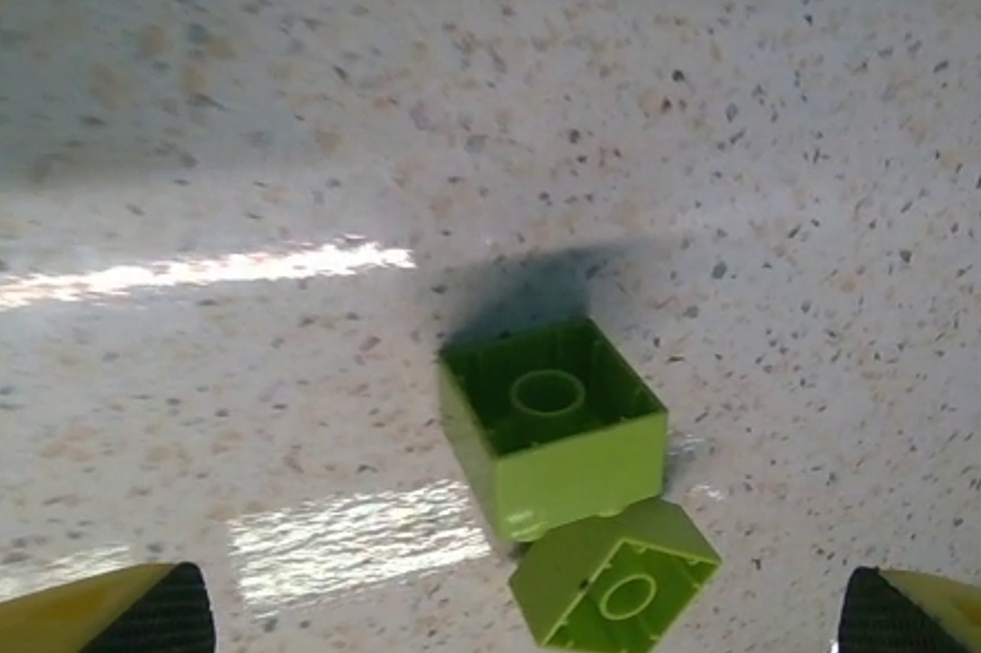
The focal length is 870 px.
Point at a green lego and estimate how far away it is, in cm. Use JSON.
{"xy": [554, 426], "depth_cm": 15.0}
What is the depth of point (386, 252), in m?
0.147
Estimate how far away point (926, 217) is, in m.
0.191
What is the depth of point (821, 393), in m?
0.208
